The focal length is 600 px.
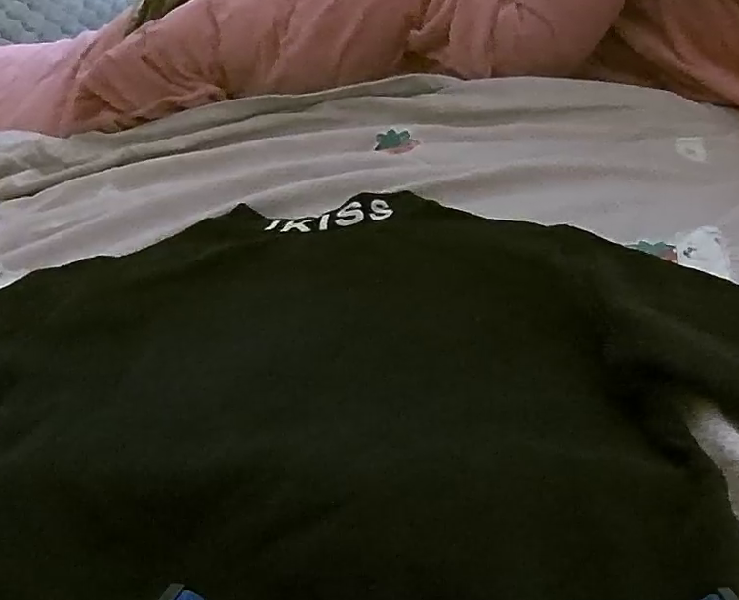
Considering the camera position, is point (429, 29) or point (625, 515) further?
point (429, 29)

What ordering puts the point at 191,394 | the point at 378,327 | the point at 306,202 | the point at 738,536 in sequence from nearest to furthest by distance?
the point at 738,536 → the point at 191,394 → the point at 378,327 → the point at 306,202

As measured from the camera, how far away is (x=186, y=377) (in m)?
0.296

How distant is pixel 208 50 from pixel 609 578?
666mm

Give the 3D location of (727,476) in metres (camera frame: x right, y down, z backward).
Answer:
(0.141, 0.065, -0.198)

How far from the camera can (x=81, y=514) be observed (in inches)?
8.59

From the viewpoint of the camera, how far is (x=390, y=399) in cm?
26.1

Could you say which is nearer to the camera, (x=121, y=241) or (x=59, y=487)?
(x=59, y=487)

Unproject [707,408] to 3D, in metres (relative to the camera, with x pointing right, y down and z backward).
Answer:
(0.146, 0.042, -0.228)

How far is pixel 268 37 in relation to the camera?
64.2 centimetres

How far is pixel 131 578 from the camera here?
0.189 m

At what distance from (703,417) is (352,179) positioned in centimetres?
34.6

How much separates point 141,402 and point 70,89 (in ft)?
2.269

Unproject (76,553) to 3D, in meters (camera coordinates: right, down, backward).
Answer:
(-0.119, 0.092, -0.201)

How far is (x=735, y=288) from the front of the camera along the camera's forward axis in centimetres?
31.9

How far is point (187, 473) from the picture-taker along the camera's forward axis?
229 millimetres

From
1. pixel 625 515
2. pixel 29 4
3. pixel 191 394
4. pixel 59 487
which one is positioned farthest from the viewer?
pixel 29 4

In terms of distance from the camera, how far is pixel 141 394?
0.289 metres

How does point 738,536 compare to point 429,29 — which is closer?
point 738,536

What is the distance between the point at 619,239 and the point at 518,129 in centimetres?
21.8

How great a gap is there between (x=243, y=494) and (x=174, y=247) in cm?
27.2

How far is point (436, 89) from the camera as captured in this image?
0.635 meters

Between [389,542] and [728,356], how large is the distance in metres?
0.187
